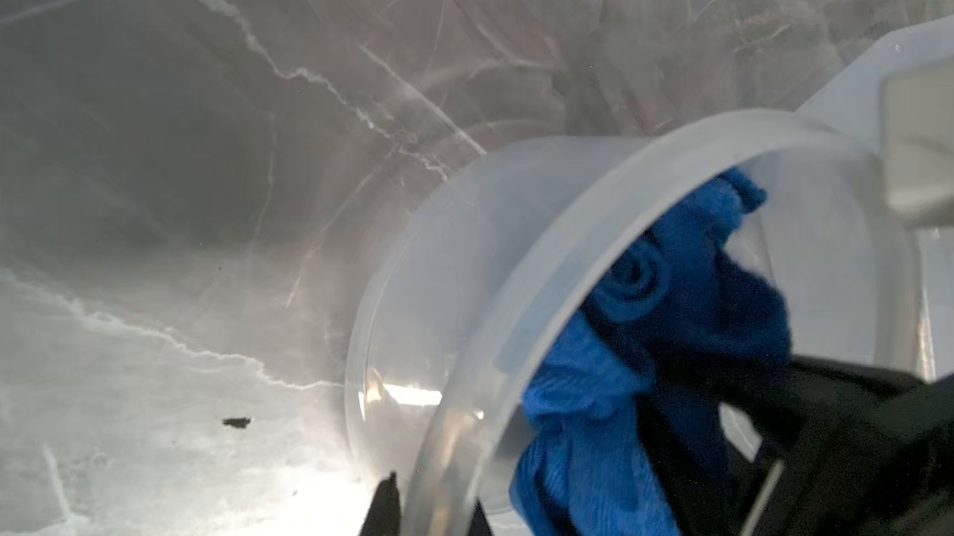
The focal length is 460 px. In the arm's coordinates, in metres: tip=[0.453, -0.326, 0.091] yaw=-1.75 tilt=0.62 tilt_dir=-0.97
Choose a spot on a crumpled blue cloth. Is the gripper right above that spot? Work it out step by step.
Crumpled blue cloth: at (601, 488)
Where the gripper would land: (341, 391)
Gap right in the picture ≈ 0.061 m
Gap up in the picture ≈ -0.019 m
Picture right, in the arm's axes = (cos(yaw), sin(yaw)) = (cos(-1.75), sin(-1.75)) = (-0.178, -0.984)
Picture up, in the arm's axes = (-sin(yaw), cos(yaw)) = (0.984, -0.178)
Move = gap right * picture right + gap up * picture up = 0.061 * (-0.178, -0.984) + (-0.019) * (0.984, -0.178) = (-0.030, -0.057) m
Target = tip + move = (0.453, -0.326) + (-0.030, -0.057) = (0.423, -0.383) m
Length of the move = sqrt((-0.030)^2 + (-0.057)^2) = 0.064 m
Lined up (within 0.02 m)? 0.064 >= 0.02, so no
